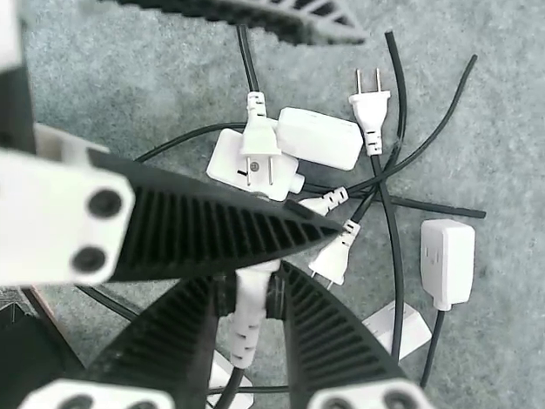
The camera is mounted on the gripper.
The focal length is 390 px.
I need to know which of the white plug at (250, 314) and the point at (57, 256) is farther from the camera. My answer is the white plug at (250, 314).
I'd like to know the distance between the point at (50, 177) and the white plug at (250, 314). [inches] approx 3.2 inches
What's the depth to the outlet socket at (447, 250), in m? It's roughly 0.233 metres from the lens.
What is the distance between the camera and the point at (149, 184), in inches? 3.4 inches, roughly.
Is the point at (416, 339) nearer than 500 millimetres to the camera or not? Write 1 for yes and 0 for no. 1
